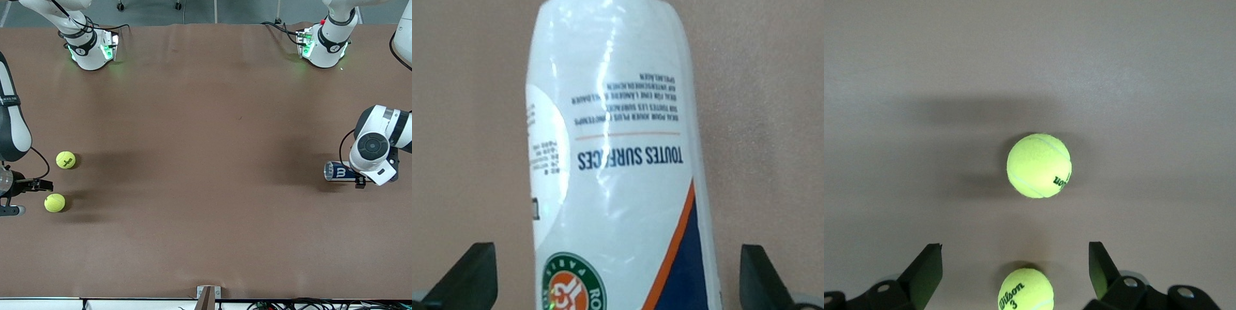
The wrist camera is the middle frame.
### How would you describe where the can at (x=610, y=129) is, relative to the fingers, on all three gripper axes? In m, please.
0.002 metres to the left, 0.057 metres up, 0.012 metres back

